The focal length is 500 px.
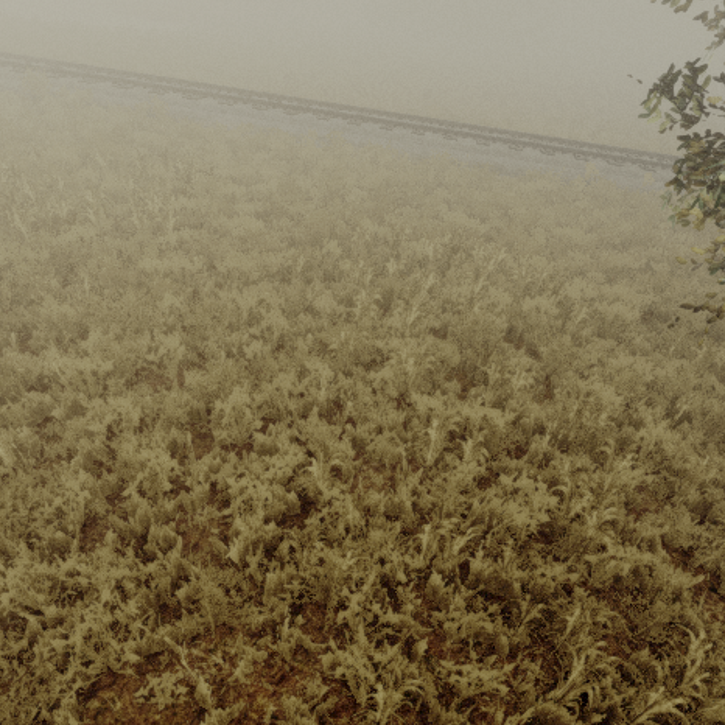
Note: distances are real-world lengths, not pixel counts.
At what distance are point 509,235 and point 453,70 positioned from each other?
32631mm

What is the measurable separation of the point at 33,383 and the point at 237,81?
21683mm

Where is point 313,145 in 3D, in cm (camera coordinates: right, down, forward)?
(-145, -633, 1539)

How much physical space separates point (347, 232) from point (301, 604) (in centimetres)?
784

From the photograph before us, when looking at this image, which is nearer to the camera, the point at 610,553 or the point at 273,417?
the point at 610,553

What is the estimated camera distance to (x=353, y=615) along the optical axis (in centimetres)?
382

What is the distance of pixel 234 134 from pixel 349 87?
37.4 feet

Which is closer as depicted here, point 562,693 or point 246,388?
point 562,693

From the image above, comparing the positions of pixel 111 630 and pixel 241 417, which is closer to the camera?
pixel 111 630

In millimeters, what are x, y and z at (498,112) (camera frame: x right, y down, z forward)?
(6116, -11078, 23506)

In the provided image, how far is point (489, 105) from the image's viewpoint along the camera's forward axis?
26434mm

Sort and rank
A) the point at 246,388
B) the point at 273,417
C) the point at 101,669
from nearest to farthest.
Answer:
the point at 101,669 → the point at 246,388 → the point at 273,417

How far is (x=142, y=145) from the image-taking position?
13.9 m

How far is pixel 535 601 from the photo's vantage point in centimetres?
373

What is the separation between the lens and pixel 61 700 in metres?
3.05

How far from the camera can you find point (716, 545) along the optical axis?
4.83m

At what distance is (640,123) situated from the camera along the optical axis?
1116 inches

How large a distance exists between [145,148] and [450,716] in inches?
573

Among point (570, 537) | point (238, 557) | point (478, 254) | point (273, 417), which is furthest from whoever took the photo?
point (478, 254)

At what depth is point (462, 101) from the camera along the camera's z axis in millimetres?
26333

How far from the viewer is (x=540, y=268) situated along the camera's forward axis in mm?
8957
